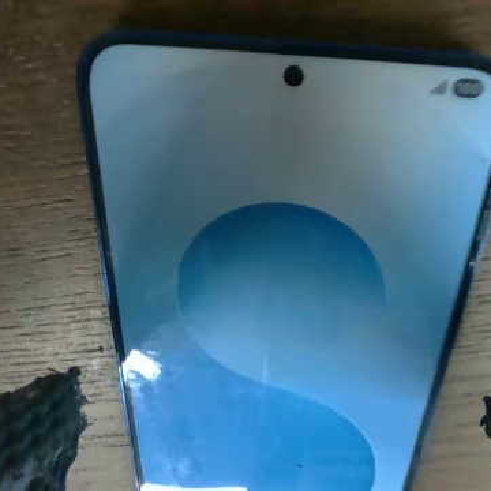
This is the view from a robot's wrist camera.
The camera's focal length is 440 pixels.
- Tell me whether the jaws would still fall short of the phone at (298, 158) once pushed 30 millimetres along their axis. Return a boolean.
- False
